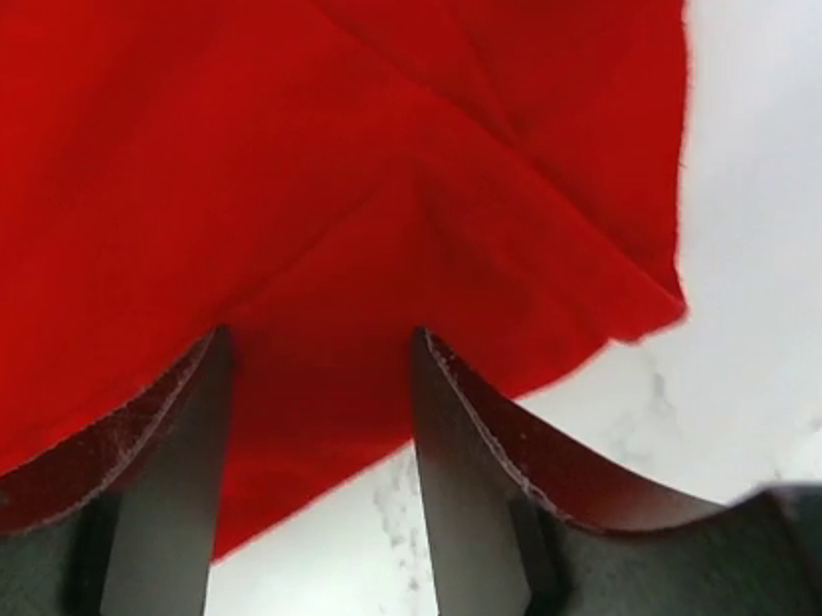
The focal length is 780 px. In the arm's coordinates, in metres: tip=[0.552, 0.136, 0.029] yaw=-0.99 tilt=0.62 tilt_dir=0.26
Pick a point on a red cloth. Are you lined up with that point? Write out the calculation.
Red cloth: at (96, 64)
Spot straight below the gripper: (312, 342)
Gap right in the picture ≈ -0.036 m
Gap up in the picture ≈ 0.054 m
Picture right, in the arm's axes = (cos(yaw), sin(yaw)) = (cos(-0.99), sin(-0.99)) = (0.549, -0.836)
Picture up, in the arm's axes = (-sin(yaw), cos(yaw)) = (0.836, 0.549)
Move = gap right × picture right + gap up × picture up = -0.036 × (0.549, -0.836) + 0.054 × (0.836, 0.549) = (0.025, 0.060) m
New position = tip + move = (0.552, 0.136) + (0.025, 0.060) = (0.577, 0.196) m
Length of the move = √(0.025² + 0.060²) = 0.065 m
Lined up (within 0.02 m)? 0.065 ≥ 0.02, so no
